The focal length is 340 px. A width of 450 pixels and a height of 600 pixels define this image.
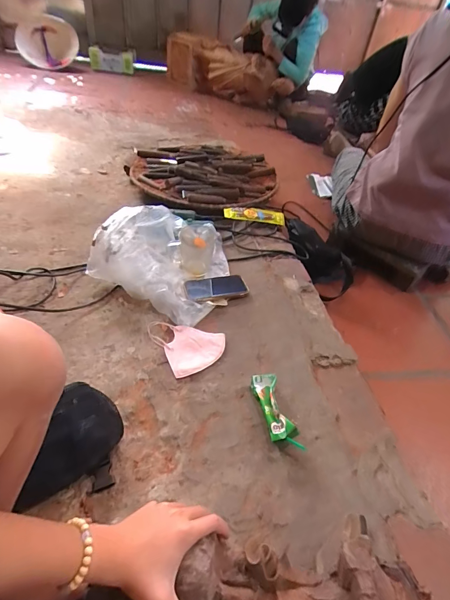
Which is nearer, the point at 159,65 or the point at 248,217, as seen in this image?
the point at 248,217

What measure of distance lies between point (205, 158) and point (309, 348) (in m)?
0.807

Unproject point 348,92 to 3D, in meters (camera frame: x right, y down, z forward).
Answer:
(0.530, -0.892, 1.458)

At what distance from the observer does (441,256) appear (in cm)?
87.5

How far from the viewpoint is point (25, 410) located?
253 millimetres

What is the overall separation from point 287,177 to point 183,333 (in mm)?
926

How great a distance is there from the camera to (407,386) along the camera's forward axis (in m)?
0.724

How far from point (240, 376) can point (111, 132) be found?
49.34 inches

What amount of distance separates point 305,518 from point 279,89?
2.045m

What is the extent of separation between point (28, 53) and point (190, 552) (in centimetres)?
206.0

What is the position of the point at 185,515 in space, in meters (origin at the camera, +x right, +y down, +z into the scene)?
(-0.040, 0.218, 0.343)

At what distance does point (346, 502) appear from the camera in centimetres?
48.8

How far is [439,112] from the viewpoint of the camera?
2.324ft

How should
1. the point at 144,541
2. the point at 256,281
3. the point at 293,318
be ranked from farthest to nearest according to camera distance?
the point at 256,281 → the point at 293,318 → the point at 144,541

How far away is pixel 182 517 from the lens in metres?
0.338

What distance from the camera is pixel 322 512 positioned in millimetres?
479

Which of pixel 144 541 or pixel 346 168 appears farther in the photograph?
pixel 346 168

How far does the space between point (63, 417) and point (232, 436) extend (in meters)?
0.258

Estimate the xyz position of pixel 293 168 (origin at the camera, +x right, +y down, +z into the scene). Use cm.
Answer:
(28.9, -55.1, 142.9)

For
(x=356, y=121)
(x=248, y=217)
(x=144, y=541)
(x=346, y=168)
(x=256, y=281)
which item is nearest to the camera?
(x=144, y=541)

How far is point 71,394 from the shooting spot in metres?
0.508

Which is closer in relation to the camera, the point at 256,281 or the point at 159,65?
the point at 256,281

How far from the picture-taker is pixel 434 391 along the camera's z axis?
71.8cm
